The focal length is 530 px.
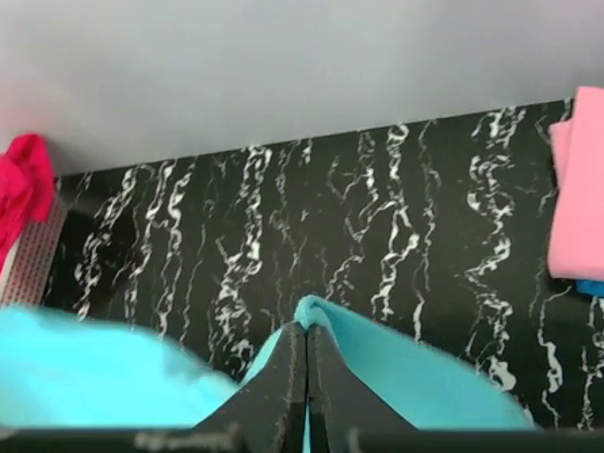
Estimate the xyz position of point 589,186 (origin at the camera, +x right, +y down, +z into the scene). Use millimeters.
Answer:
(300, -42, 548)

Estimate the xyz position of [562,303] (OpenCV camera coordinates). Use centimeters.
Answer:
(28.4, 8.3, 56.4)

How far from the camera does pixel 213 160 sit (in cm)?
84.8

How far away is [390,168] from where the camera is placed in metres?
0.723

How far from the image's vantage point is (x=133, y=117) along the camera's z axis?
793 millimetres

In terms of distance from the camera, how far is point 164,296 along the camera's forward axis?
76.1cm

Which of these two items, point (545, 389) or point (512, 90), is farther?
point (512, 90)

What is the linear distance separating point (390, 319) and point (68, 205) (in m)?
0.608

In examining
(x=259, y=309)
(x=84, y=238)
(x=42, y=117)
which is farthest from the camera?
(x=84, y=238)

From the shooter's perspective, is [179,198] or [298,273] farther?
[179,198]

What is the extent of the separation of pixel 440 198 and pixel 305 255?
0.190m

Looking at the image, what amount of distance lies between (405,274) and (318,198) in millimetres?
172

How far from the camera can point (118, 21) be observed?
0.630 meters

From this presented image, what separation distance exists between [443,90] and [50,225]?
0.635 meters

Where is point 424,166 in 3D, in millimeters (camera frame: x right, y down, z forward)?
(162, -79, 707)

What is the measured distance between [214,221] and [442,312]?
36.1cm

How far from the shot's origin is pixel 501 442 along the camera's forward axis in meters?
0.033

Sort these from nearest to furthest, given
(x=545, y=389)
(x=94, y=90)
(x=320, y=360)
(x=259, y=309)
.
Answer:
(x=320, y=360)
(x=545, y=389)
(x=259, y=309)
(x=94, y=90)

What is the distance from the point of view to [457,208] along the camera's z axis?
661 mm

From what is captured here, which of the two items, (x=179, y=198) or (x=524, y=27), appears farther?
(x=179, y=198)

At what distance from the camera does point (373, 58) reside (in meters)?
0.649

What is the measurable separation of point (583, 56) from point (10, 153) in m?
0.795

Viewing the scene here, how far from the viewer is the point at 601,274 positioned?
523mm
